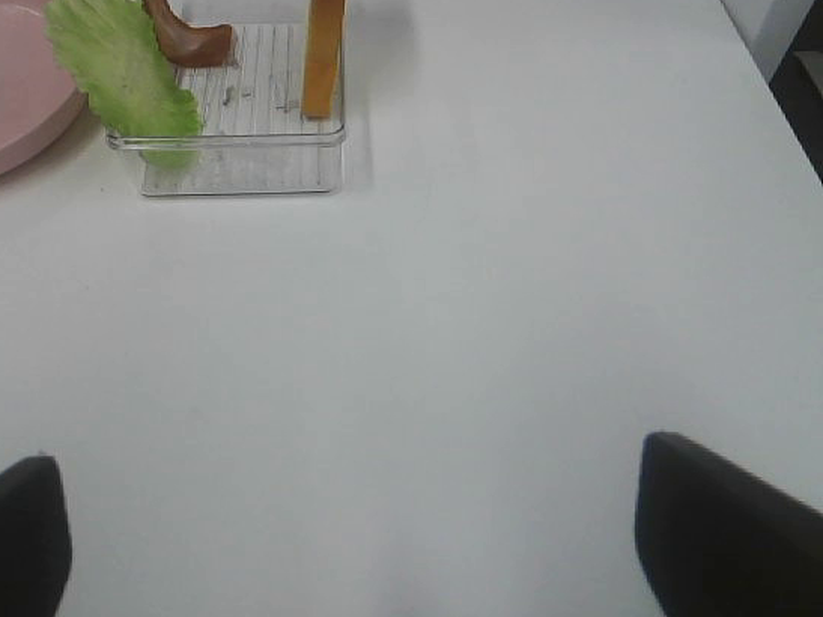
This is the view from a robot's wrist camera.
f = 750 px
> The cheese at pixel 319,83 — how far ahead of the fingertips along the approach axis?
Roughly 376 millimeters
